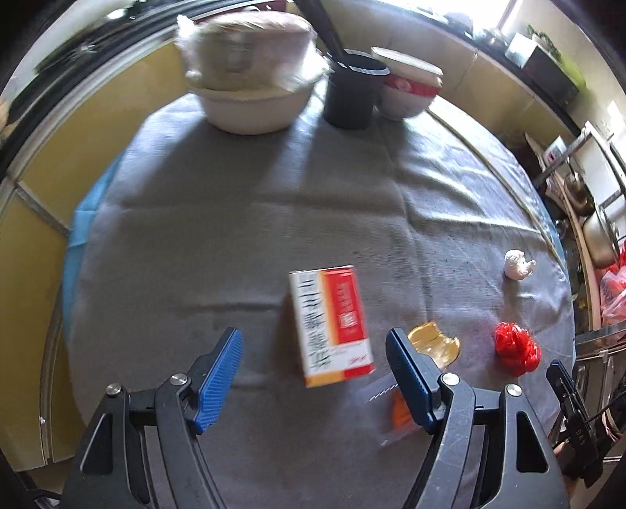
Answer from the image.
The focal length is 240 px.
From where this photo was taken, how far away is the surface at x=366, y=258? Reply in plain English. Somewhere near 22.9 cm.
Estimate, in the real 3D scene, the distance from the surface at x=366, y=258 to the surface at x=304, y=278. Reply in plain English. The distance is about 8.7 cm.
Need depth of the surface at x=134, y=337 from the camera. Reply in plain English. 17.3 cm.
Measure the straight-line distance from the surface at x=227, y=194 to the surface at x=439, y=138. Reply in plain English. About 35.5 cm.
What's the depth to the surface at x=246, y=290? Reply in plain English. It's about 20.4 cm away.
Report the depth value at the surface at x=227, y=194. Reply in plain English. About 23.4 cm.
